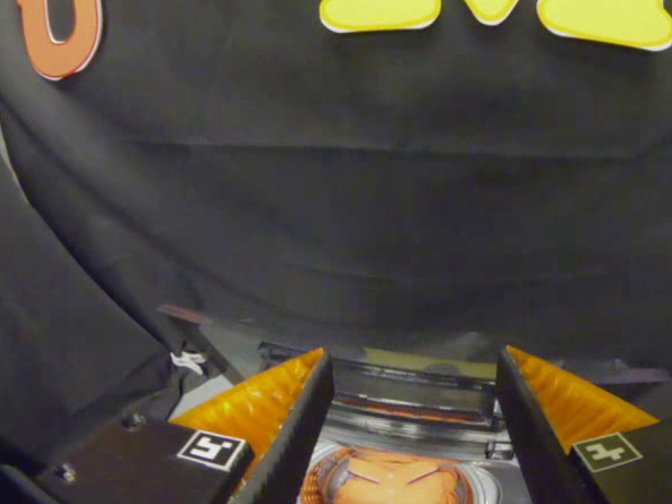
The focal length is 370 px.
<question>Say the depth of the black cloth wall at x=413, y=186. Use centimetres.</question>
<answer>It's roughly 46.2 cm from the lens.</answer>
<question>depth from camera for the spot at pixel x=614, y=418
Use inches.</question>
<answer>Maybe 3.0 in.</answer>
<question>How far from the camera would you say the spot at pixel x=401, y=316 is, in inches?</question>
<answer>28.6 in, roughly.</answer>
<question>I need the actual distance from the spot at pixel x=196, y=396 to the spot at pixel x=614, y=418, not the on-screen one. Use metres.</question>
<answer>Estimated: 1.363 m.</answer>
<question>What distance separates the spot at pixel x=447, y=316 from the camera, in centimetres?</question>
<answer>It's roughly 68.5 cm from the lens.</answer>
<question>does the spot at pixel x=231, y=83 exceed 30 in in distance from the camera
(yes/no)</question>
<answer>No.</answer>
